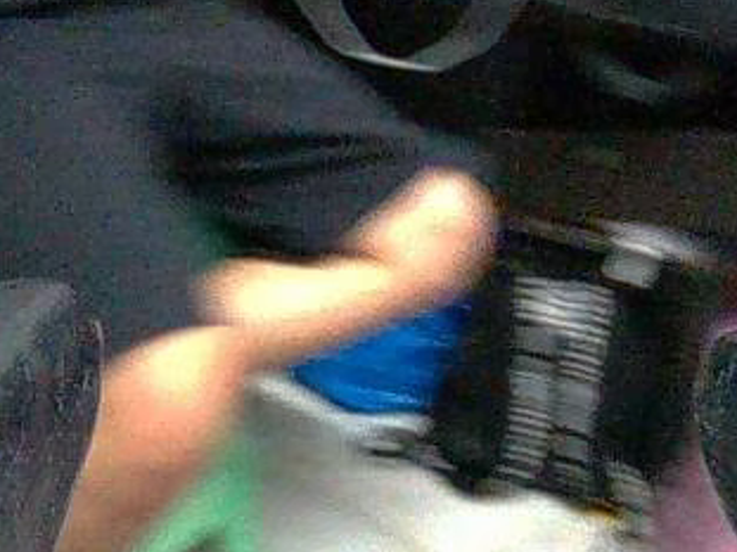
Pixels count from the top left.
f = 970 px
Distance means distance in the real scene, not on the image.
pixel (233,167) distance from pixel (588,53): 42.6 cm
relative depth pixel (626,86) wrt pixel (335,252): 14.3 cm
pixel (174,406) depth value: 62.5 cm
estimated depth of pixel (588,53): 105.7 cm
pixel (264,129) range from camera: 87.3 cm
